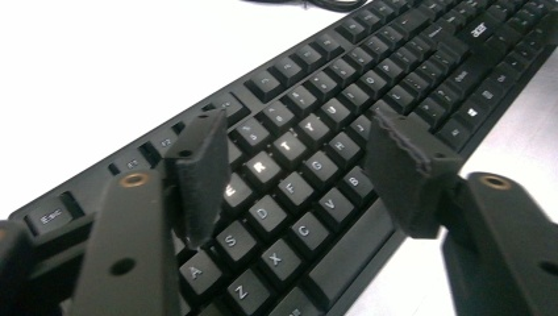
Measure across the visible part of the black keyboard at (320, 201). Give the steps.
Actual span: about 13.0 cm
Endpoints: (246, 75), (368, 283)
Span in the image = sqrt((368 - 246)^2 + (283 - 75)^2) = 241 px
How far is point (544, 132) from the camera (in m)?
0.208
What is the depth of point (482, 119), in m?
0.181
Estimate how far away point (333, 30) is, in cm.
20.1
